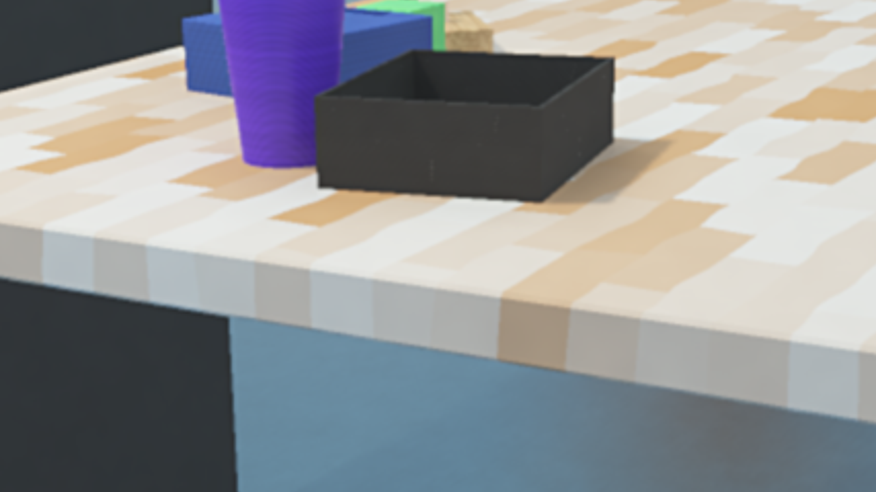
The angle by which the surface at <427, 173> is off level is 90°.
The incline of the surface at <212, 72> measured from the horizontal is 90°.
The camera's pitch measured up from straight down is 75°.
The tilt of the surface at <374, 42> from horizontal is 90°.
